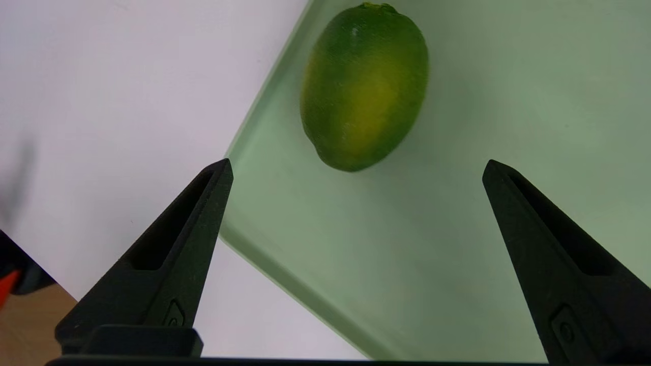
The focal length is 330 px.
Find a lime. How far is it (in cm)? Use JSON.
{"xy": [364, 87], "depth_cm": 15.3}
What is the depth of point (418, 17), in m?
0.20
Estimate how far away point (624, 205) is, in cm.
18.2
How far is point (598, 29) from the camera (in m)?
0.17
